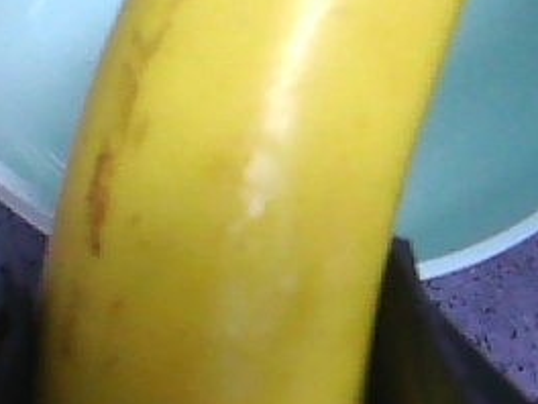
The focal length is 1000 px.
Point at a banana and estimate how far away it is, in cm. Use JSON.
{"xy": [267, 74], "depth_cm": 10.1}
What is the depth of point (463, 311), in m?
0.30
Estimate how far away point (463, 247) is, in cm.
20.5
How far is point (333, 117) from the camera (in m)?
0.10
